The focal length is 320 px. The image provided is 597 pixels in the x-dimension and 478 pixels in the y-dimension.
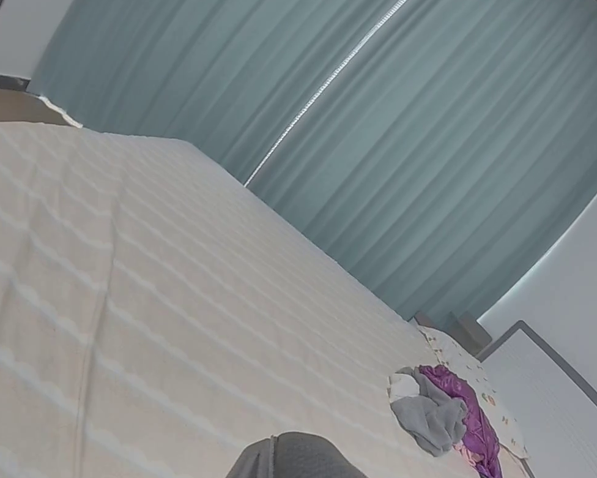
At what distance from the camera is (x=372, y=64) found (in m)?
1.56

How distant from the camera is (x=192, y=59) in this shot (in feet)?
5.21

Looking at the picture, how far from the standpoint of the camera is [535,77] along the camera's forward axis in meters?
1.52

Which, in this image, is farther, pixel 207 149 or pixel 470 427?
pixel 207 149

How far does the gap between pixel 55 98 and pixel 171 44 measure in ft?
2.87

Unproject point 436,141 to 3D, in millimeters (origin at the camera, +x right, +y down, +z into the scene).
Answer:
(749, -544, 1653)

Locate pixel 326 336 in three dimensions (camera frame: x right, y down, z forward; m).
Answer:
(0.068, 0.229, 0.719)

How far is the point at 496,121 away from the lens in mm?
1606

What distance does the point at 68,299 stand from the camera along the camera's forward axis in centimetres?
30.2

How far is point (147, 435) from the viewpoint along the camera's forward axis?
0.801 feet

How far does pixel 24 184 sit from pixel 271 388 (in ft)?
1.61

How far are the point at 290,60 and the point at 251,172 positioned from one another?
2.085ft

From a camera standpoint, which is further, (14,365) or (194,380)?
(194,380)

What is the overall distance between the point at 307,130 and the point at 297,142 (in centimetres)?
8.5

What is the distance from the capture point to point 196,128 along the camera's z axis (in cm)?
168.3

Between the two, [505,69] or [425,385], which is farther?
[505,69]

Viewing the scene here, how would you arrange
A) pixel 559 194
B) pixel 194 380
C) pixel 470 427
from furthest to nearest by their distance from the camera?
pixel 559 194 > pixel 470 427 > pixel 194 380

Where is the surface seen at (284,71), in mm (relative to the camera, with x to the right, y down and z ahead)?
(-69, -882, 1589)

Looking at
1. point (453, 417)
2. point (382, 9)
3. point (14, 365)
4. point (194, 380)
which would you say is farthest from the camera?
point (382, 9)

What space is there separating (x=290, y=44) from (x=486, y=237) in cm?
155.5

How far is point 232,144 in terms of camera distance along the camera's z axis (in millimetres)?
1698

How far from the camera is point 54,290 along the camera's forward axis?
29.7cm

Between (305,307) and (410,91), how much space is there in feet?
4.55
